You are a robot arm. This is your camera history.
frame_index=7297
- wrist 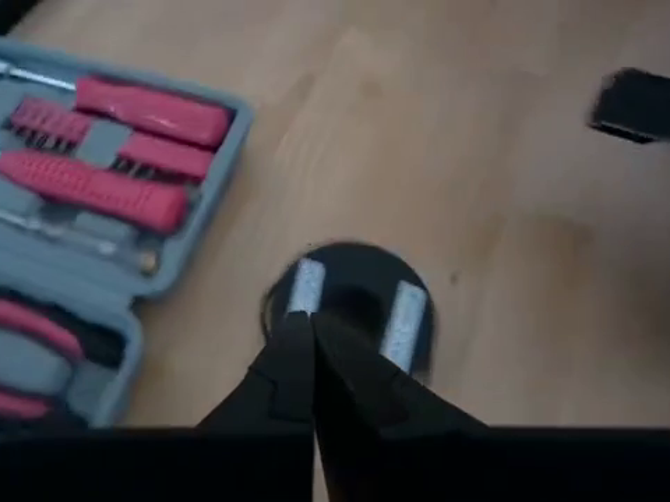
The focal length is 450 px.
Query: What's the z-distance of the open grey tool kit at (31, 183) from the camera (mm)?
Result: 230 mm
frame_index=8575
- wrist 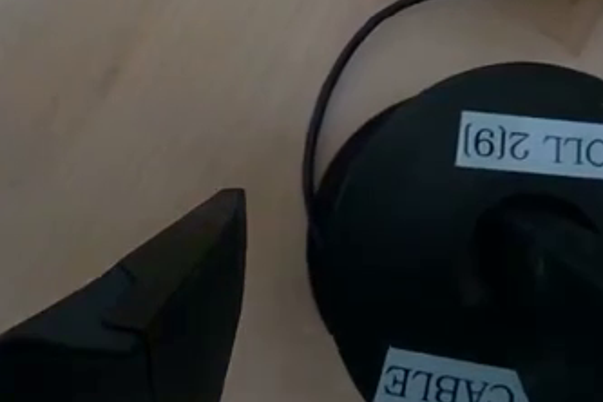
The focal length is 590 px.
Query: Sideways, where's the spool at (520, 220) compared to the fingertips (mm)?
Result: Right 23 mm
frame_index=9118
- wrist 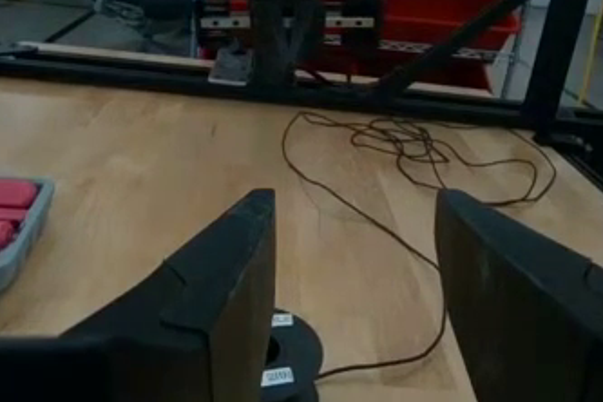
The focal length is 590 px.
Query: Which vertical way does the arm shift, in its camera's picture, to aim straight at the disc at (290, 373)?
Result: Down
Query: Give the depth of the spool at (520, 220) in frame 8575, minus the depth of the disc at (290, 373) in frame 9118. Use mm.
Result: -190 mm
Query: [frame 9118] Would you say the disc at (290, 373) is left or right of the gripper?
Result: Left
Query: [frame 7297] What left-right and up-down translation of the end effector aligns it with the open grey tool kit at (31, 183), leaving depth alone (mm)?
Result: Left 132 mm, up 11 mm
